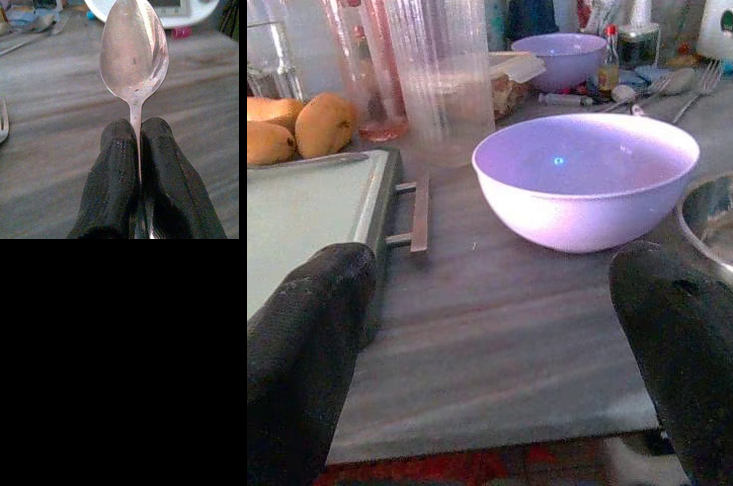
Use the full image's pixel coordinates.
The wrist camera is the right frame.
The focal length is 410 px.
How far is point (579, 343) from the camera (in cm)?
21.2
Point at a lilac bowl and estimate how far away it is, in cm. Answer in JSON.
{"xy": [584, 176], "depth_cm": 30.6}
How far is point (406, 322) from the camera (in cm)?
24.0
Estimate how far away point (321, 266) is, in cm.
8.1
